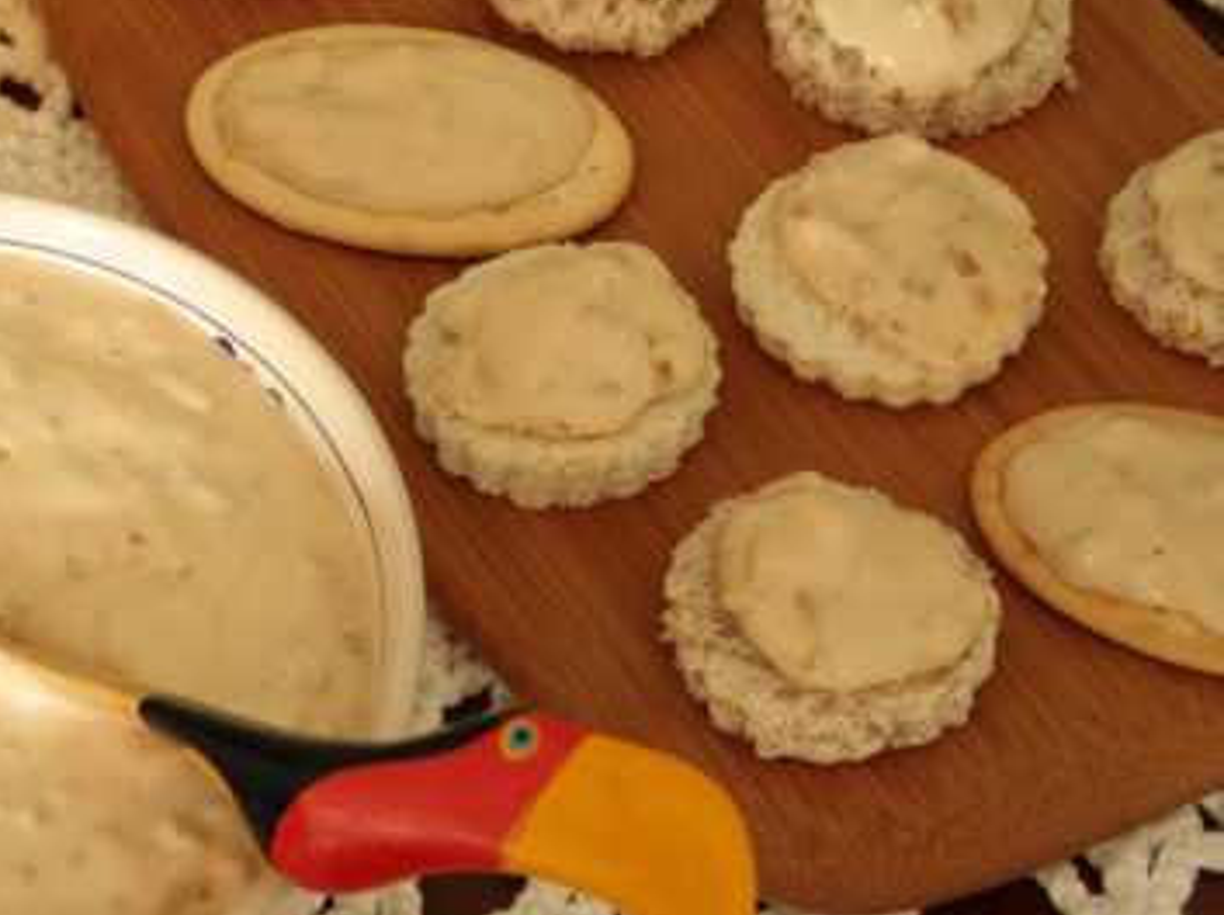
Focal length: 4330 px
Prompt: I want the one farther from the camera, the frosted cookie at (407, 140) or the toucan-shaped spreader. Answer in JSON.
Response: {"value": "frosted cookie"}

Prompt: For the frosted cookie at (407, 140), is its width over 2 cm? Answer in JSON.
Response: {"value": true}

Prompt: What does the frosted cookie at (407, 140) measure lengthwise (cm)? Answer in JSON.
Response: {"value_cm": 7.7}

